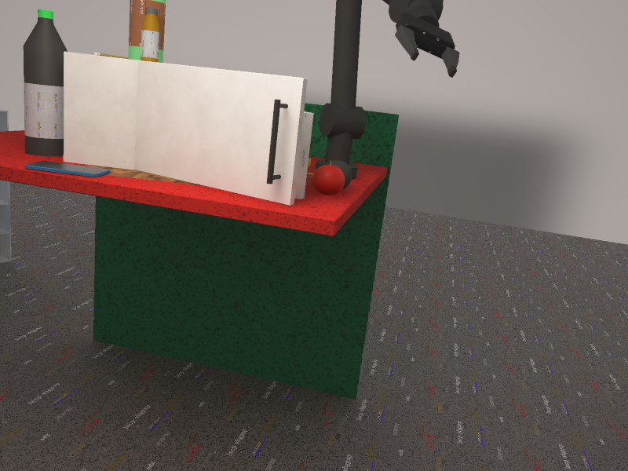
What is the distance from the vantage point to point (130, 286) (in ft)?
6.939

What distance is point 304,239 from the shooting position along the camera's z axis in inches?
75.32

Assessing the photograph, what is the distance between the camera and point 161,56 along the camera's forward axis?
145.0 cm

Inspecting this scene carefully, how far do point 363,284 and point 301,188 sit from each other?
877 mm

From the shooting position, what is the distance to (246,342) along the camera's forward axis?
2054mm

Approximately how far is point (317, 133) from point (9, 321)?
1.524 m

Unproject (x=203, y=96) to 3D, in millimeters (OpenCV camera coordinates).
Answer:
(-213, -267, 1062)

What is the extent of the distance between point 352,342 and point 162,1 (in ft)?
4.068

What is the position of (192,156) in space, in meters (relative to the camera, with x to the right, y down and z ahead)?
(-0.242, -0.158, 1.100)

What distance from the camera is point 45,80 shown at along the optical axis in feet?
3.912

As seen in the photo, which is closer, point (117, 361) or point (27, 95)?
point (27, 95)

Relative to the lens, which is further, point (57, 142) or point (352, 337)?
point (352, 337)

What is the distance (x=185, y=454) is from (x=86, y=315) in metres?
1.063

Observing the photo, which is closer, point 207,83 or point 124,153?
point 207,83

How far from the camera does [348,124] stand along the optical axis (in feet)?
4.577

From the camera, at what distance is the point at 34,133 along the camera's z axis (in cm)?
121.8

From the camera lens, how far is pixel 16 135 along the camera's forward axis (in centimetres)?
151.3
